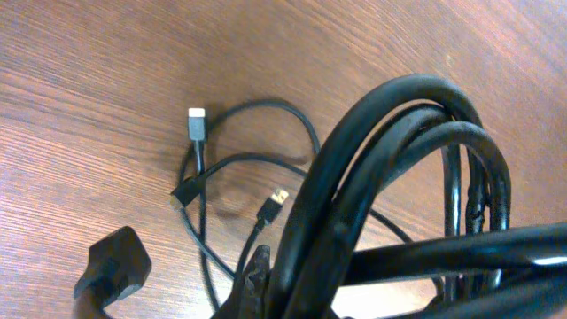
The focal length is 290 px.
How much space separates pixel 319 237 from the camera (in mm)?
69

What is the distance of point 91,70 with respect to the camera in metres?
0.21

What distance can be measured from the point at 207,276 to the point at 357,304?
180 millimetres

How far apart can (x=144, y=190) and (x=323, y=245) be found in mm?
204

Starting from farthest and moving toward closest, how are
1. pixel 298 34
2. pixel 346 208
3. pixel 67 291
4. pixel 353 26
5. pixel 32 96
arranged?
pixel 353 26
pixel 298 34
pixel 67 291
pixel 32 96
pixel 346 208

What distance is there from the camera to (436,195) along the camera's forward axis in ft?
1.19

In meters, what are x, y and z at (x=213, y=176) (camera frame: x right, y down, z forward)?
(-0.062, 0.014, 0.251)

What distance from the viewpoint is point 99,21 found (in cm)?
20.7

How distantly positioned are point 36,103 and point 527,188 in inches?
23.70

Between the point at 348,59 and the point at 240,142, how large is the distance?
0.14 meters

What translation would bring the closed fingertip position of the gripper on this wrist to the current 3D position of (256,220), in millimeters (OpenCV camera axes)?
(-25, 23, 176)

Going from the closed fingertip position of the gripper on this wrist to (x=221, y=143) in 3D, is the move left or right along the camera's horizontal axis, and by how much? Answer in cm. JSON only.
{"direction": "left", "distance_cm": 5.4}

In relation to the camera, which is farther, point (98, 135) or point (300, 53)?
point (300, 53)

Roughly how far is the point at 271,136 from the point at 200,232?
0.11 m

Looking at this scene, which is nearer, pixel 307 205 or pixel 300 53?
pixel 307 205

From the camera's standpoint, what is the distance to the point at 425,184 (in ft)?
1.16

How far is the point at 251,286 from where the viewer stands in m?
0.07

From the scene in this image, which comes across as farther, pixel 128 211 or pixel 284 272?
pixel 128 211

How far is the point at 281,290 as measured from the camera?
0.07m

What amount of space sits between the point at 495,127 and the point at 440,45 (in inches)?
5.88

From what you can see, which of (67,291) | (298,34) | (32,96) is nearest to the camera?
(32,96)

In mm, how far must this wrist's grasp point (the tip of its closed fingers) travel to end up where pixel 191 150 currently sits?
171

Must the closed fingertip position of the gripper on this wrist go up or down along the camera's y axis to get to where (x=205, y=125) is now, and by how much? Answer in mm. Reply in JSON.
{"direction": "up", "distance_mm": 63}

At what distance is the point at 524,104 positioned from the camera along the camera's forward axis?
411 mm

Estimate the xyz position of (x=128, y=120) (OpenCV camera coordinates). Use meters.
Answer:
(-0.120, -0.031, 0.221)

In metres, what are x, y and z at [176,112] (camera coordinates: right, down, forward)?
(-0.088, -0.039, 0.234)

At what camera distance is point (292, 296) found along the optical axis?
6.7 cm
